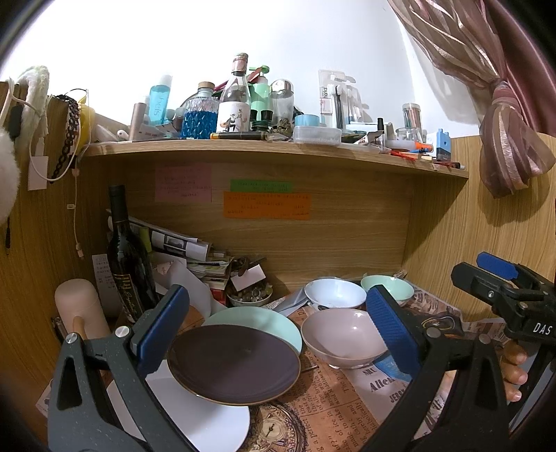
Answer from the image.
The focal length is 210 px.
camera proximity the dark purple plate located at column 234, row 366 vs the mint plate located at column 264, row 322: The dark purple plate.
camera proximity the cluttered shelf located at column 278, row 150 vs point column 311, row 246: The cluttered shelf located at column 278, row 150.
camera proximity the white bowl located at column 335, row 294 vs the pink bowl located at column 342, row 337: The pink bowl.
